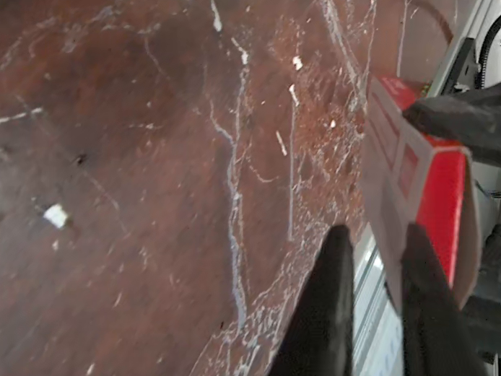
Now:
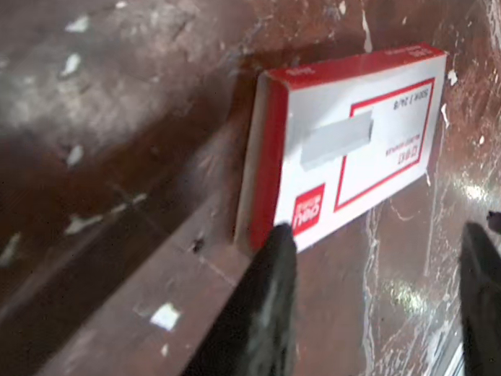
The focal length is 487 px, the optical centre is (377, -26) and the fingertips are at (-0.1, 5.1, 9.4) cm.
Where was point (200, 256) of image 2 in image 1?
[83, 169]
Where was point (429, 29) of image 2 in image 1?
[272, 19]
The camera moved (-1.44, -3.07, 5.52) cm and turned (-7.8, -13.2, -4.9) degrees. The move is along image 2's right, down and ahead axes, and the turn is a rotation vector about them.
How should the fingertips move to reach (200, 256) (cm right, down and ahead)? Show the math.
Match in image 1: (83, 169)
Lens distortion: small
Corrected for the turn = (83, 169) rotated by (7.8, 13.2, 4.9) degrees = (217, 63)
Parallax in y = 63 - 256 = -193 px
Pixels from centre = 63 - (-26) = 89 px
Depth = (focal length * move down - pixels from centre * move ahead) / parallax = (487 * (-3.07) - 89 * 5.52) / (-193) = (-1495.09 - 491.28) / (-193) = -1986.37 / (-193) = 10.3 cm
Right of the camera: about -3.7 cm
Down from the camera: about 5.6 cm
From the fingertips = (right, down, depth) - fingertips = (-3.7, 5.6, 10.3) - (-0.1, 5.1, 9.4) = (-3.6, 0.5, 0.9) cm
Between the fingers? maybe
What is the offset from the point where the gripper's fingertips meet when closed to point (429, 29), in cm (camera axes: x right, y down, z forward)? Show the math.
Match in image 1: (272, 19)
Lens distortion: small
Corrected for the turn = (272, 19) rotated by (7.8, 13.2, 4.9) degrees = (385, -52)
Parallax in y = -52 - 29 = -81 px
Pixels from centre = -52 - (-26) = -26 px
Depth = (focal length * move down - pixels from centre * move ahead) / parallax = (487 * (-3.07) - (-26) * 5.52) / (-81) = (-1495.09 - (-143.52)) / (-81) = -1351.57 / (-81) = 16.7 cm
Right of the camera = (x - centre x) * depth / focal length = (429 - 377) * 16.7 / 487 = 1.8 cm
Down from the camera = (y - centre y) * depth / focal length = (29 - (-26)) * 16.7 / 487 = 1.9 cm
From the fingertips = (right, down, depth) - fingertips = (1.8, 1.9, 16.7) - (-0.1, 5.1, 9.4) = (1.9, -3.2, 7.3) cm
Between the fingers? no
